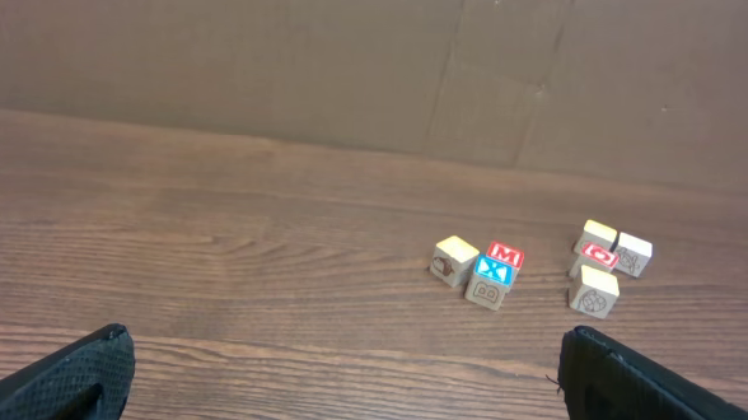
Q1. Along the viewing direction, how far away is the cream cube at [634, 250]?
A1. around 16.4 inches

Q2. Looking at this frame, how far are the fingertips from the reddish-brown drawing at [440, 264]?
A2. around 11.6 inches

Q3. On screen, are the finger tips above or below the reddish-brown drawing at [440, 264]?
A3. below

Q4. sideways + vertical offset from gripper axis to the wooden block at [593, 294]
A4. 8.6 inches right / 6.1 inches down

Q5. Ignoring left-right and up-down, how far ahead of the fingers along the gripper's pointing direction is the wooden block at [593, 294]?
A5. around 8.4 inches

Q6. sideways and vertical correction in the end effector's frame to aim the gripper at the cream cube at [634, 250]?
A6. 11.7 inches right / 6.1 inches down

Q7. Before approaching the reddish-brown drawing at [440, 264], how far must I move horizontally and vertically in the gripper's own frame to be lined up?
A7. 3.5 inches right / 5.6 inches down

